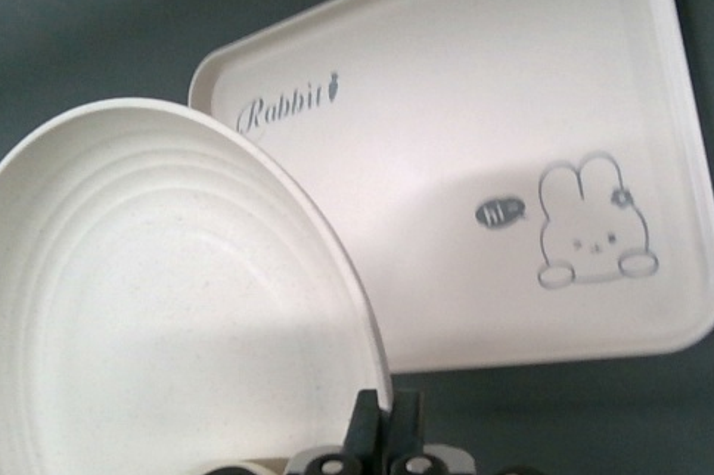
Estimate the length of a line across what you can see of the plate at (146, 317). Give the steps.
Actual size ≈ 12.1 cm
Edges: (48, 123), (184, 473)
Size in pixels = √((184 - 48)² + (473 - 123)²) = 375 px
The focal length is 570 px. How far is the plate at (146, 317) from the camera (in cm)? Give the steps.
Distance = focal length × actual size / size in pixels = 570 × 12.1 / 375 = 18.4 cm
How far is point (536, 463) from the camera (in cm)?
29.8
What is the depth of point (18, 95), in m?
0.489
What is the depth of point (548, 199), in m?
0.286
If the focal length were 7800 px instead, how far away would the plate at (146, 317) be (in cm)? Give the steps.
Distance = focal length × actual size / size in pixels = 7800 × 12.1 / 375 = 251.7 cm
